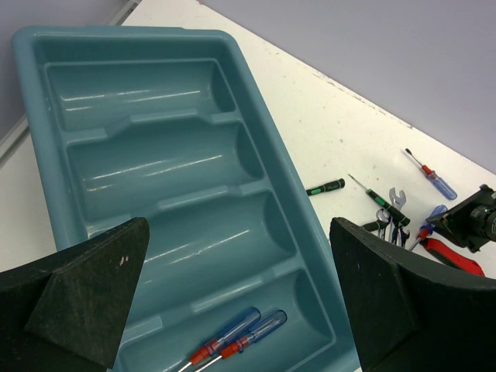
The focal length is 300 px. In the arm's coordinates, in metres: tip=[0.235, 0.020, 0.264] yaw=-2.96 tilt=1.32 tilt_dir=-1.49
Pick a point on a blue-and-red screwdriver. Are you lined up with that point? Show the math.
Blue-and-red screwdriver: pixel (271, 322)
Where the gripper would land if lowered vertically: (167, 284)
Offset right in the image ≈ 0.139 m
Offset up in the image ≈ -0.044 m
Image right, in the arm's axes = (cos(yaw), sin(yaw)) = (cos(-2.96), sin(-2.96)) = (-0.984, -0.181)
Image up, in the arm's axes = (-sin(yaw), cos(yaw)) = (0.181, -0.984)
Move = offset right * image right + offset up * image up = 0.139 * (-0.984, -0.181) + (-0.044) * (0.181, -0.984) = (-0.145, 0.018) m
Target = tip + move = (0.235, 0.020) + (-0.145, 0.018) = (0.090, 0.038) m
Length of the move = sqrt((-0.145)^2 + 0.018^2) = 0.146 m
Lined up (within 0.02 m)? 0.146 >= 0.02, so no
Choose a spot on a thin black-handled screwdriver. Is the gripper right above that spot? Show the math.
Thin black-handled screwdriver: pixel (338, 184)
Where the gripper would land if lowered vertically: (167, 284)
Offset right in the image ≈ 0.284 m
Offset up in the image ≈ 0.187 m
Image right, in the arm's axes = (cos(yaw), sin(yaw)) = (cos(-2.96), sin(-2.96)) = (-0.984, -0.181)
Image up, in the arm's axes = (-sin(yaw), cos(yaw)) = (0.181, -0.984)
Move = offset right * image right + offset up * image up = 0.284 * (-0.984, -0.181) + 0.187 * (0.181, -0.984) = (-0.246, -0.235) m
Target = tip + move = (0.235, 0.020) + (-0.246, -0.235) = (-0.011, -0.215) m
Length of the move = sqrt((-0.246)^2 + (-0.235)^2) = 0.340 m
Lined up (within 0.02 m)? 0.340 >= 0.02, so no
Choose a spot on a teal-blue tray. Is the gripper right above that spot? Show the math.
Teal-blue tray: pixel (152, 127)
Where the gripper would land if lowered vertically: (167, 284)
Offset right in the image ≈ -0.045 m
Offset up in the image ≈ 0.190 m
Image right, in the arm's axes = (cos(yaw), sin(yaw)) = (cos(-2.96), sin(-2.96)) = (-0.984, -0.181)
Image up, in the arm's axes = (-sin(yaw), cos(yaw)) = (0.181, -0.984)
Move = offset right * image right + offset up * image up = -0.045 * (-0.984, -0.181) + 0.190 * (0.181, -0.984) = (0.079, -0.179) m
Target = tip + move = (0.235, 0.020) + (0.079, -0.179) = (0.314, -0.159) m
Length of the move = sqrt(0.079^2 + (-0.179)^2) = 0.196 m
Lined up (within 0.02 m)? 0.196 >= 0.02, so no
